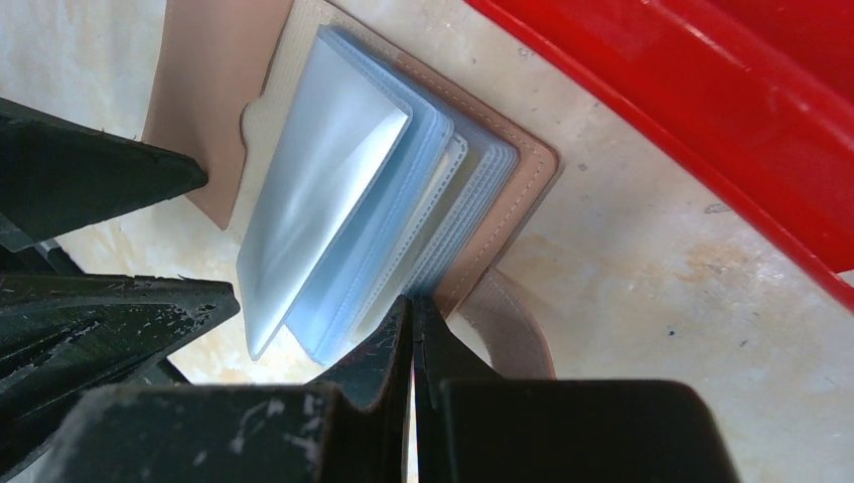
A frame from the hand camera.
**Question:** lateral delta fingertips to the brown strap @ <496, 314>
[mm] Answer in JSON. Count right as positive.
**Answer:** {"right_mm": 26}

